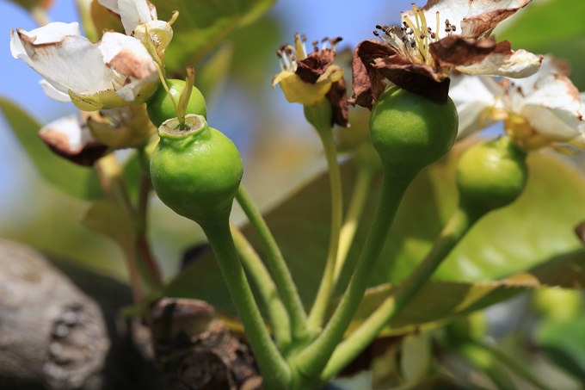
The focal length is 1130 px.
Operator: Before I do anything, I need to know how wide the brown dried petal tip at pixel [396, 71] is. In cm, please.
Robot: 0.7
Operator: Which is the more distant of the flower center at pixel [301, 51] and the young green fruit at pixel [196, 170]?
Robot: flower center
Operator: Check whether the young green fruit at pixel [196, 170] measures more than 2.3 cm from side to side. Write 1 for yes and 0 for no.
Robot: 0
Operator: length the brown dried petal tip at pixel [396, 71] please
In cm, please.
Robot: 1.1
